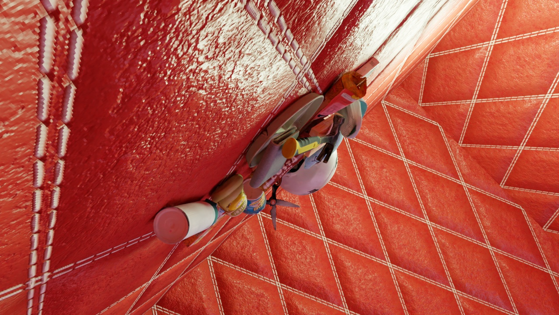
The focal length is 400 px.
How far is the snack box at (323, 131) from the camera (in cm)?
109.7
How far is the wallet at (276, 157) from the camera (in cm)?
86.5
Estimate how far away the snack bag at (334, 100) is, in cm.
104.3
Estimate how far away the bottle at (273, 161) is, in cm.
97.7
